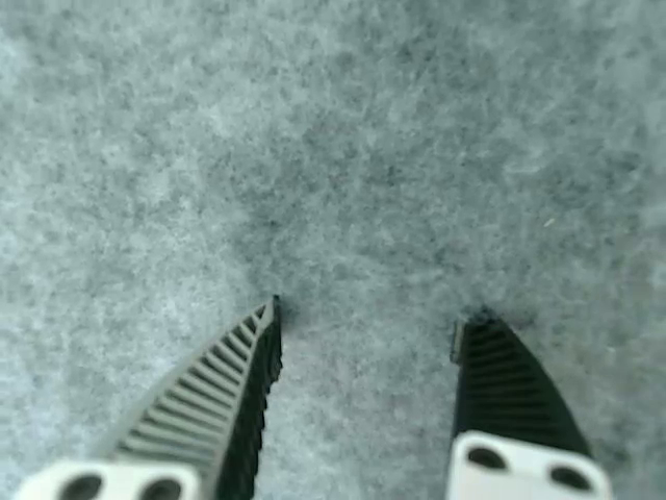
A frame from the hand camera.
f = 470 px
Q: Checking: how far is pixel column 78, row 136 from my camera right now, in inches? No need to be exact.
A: 4 inches.
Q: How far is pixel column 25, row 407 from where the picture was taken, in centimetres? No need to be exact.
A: 12 centimetres.
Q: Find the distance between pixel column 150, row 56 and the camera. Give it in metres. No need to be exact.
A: 0.10 metres.
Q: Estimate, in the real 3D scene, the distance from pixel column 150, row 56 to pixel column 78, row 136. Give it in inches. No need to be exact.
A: 1 inch.
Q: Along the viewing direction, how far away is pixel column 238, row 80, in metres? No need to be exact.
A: 0.10 metres.
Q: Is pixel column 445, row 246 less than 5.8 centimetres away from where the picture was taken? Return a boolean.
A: False
